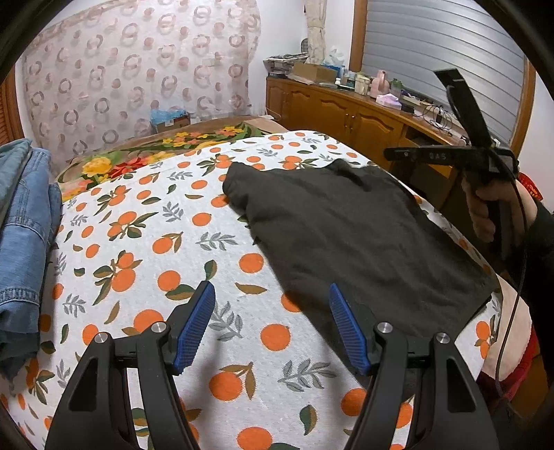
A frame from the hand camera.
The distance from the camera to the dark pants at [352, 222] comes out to 19.0 centimeters.
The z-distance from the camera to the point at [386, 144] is 106.9 centimeters.
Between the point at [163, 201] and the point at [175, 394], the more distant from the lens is the point at [163, 201].
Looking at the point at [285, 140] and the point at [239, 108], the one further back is the point at [239, 108].
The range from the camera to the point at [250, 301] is 15.1 centimeters.
